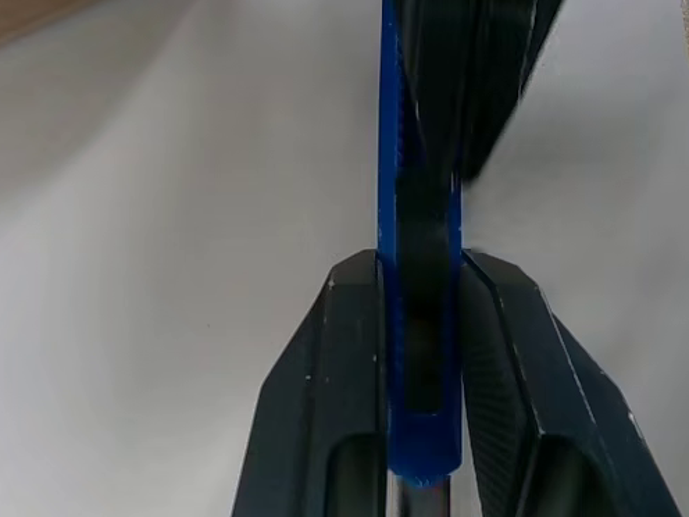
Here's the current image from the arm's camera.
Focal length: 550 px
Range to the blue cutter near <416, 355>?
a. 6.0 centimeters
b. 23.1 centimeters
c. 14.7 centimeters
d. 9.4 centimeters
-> d
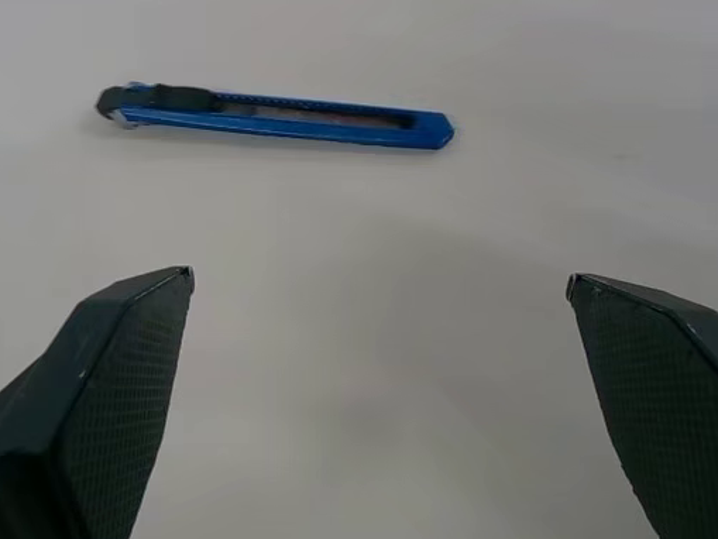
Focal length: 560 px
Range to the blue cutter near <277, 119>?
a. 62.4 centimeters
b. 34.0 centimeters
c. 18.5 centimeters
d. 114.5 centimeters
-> c
